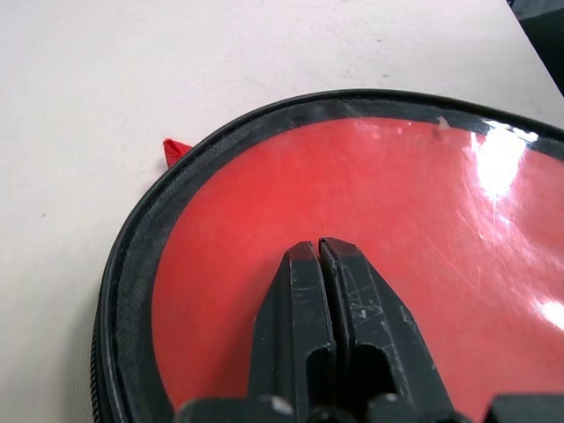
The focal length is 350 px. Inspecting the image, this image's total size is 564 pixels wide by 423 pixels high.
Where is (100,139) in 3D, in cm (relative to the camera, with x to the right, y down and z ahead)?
(-8.8, -3.6, 16.8)

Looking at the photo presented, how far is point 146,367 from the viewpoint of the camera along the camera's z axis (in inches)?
3.31

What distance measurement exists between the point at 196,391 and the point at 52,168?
0.127m

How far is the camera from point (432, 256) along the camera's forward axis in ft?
0.367

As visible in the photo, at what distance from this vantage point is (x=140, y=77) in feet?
0.666

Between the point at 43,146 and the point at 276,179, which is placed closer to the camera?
the point at 276,179

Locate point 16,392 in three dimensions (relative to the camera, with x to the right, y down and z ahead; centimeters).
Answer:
(-7.5, 5.1, 9.6)

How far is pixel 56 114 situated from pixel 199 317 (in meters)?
0.154

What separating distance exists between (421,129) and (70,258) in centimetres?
14.5

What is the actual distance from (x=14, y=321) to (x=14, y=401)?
26 millimetres

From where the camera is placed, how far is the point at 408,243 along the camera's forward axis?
114 mm

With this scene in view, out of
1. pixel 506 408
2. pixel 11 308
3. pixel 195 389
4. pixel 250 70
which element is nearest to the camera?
pixel 506 408

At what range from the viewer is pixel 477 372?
9.1 centimetres

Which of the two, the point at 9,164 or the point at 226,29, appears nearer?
the point at 9,164

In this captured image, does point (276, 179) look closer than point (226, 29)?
Yes

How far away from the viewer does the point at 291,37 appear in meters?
0.228

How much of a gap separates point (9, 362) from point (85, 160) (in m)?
0.089

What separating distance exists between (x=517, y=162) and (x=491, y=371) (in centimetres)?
8.4

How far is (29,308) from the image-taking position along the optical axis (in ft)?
0.370

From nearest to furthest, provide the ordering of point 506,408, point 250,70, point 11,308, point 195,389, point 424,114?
1. point 506,408
2. point 195,389
3. point 11,308
4. point 424,114
5. point 250,70

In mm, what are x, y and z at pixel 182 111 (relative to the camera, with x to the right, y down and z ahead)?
(-52, -53, 182)

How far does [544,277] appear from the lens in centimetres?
10.5

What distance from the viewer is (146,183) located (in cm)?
14.9
